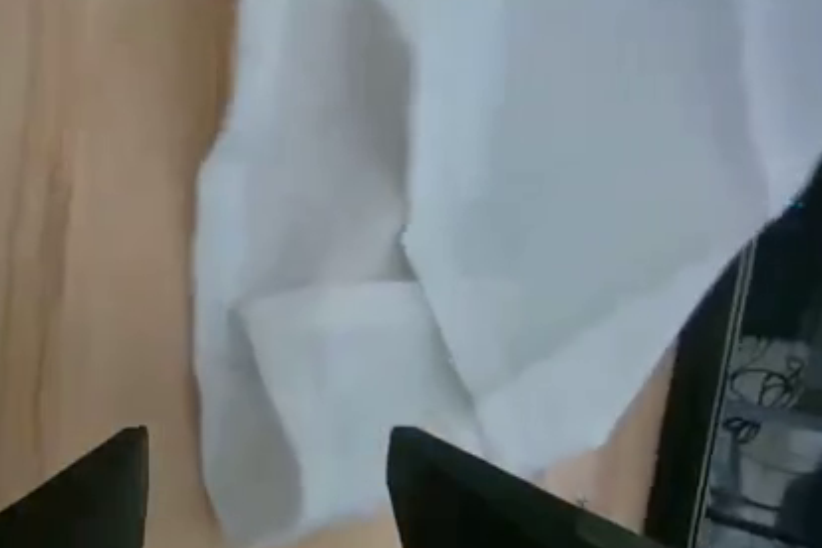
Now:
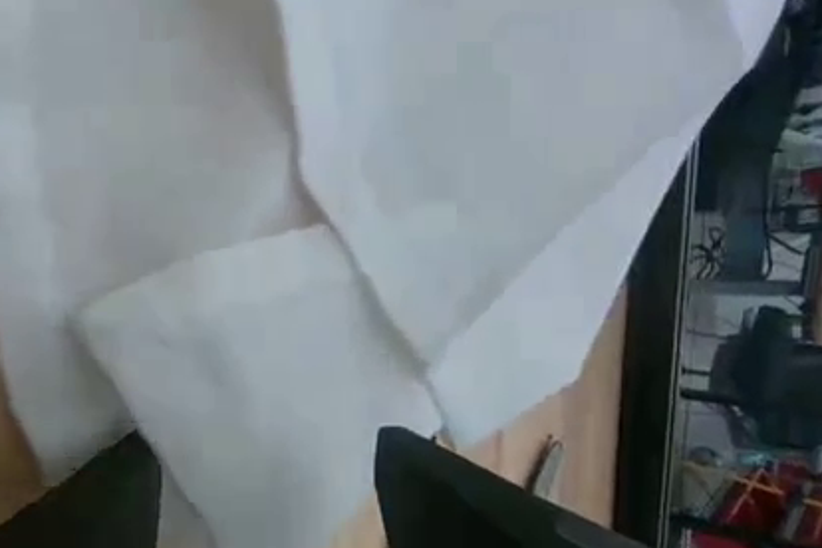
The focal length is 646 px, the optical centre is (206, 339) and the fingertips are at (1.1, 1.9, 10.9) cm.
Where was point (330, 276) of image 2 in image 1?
[411, 321]
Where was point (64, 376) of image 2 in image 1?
[229, 351]
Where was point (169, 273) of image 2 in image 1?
[304, 293]
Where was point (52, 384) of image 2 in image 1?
[221, 355]
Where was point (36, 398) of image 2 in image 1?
[209, 364]
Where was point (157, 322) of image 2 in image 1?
[291, 325]
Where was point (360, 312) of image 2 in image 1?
[435, 350]
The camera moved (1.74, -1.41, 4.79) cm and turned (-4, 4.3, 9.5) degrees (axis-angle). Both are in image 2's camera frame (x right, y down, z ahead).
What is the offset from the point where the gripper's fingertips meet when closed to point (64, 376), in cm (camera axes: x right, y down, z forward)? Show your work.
Same point in image 1: (229, 351)
Lens distortion: small
Without the rotation = (229, 351) rotated by (4, -4.3, -9.5) degrees = (179, 306)
Disparity in x = 179 - 64 = 115 px
Pixels from centre = 179 - 206 = -27 px
Depth = (focal length * move right - pixels from centre * move ahead) / disparity = (646 * 1.74 - (-27) * 4.79) / 115 = (1124.04 - (-129.33)) / 115 = 1253.37 / 115 = 10.9 cm
Right of the camera = (x - centre x) * depth / focal length = (64 - 206) * 10.9 / 646 = -2.4 cm
Down from the camera = (y - centre y) * depth / focal length = (376 - 339) * 10.9 / 646 = 0.6 cm
From the fingertips = (right, down, depth) - fingertips = (-2.4, 0.6, 10.9) - (1.1, 1.9, 10.9) = (-3.5, -1.3, 0.0) cm
Would the fingertips close on that exact spot? maybe
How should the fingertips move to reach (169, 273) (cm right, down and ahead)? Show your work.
Same point in image 1: (304, 293)
Lens distortion: small
Without the rotation = (304, 293) rotated by (4, -4.3, -9.5) degrees = (243, 237)
Disparity in x = 243 - 169 = 74 px
Pixels from centre = 243 - 206 = 37 px
Depth = (focal length * move right - pixels from centre * move ahead) / disparity = (646 * 1.74 - 37 * 4.79) / 74 = (1124.04 - 177.23) / 74 = 946.81 / 74 = 12.8 cm
Right of the camera = (x - centre x) * depth / focal length = (169 - 206) * 12.8 / 646 = -0.7 cm
Down from the camera = (y - centre y) * depth / focal length = (273 - 339) * 12.8 / 646 = -1.3 cm
From the fingertips = (right, down, depth) - fingertips = (-0.7, -1.3, 12.8) - (1.1, 1.9, 10.9) = (-1.8, -3.2, 1.9) cm
Would the fingertips close on that exact spot? no
